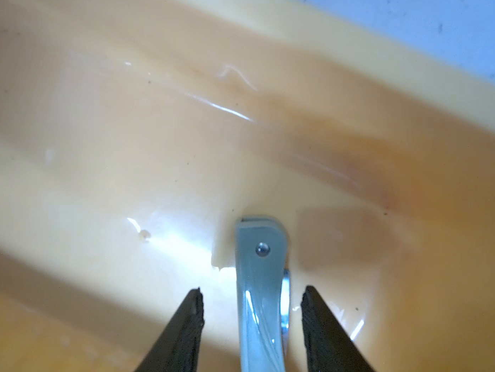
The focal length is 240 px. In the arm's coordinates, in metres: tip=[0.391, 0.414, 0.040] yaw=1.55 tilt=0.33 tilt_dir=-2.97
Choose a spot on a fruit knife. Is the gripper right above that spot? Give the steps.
Fruit knife: at (260, 290)
Where the gripper would land: (250, 298)
Error right in the image ~ 0.004 m
Error up in the image ~ 0.003 m
Image right, in the arm's axes = (cos(yaw), sin(yaw)) = (cos(1.55), sin(1.55)) = (0.021, 1.000)
Image up, in the arm's axes = (-sin(yaw), cos(yaw)) = (-1.000, 0.021)
Move = error right * image right + error up * image up = 0.004 * (0.021, 1.000) + 0.003 * (-1.000, 0.021) = (-0.003, 0.004) m
Goal = tip + move = (0.391, 0.414) + (-0.003, 0.004) = (0.388, 0.418) m
Distance to move = sqrt((-0.003)**2 + 0.004**2) = 0.005 m
Lined up (within 0.02 m)? 0.005 < 0.02, so yes
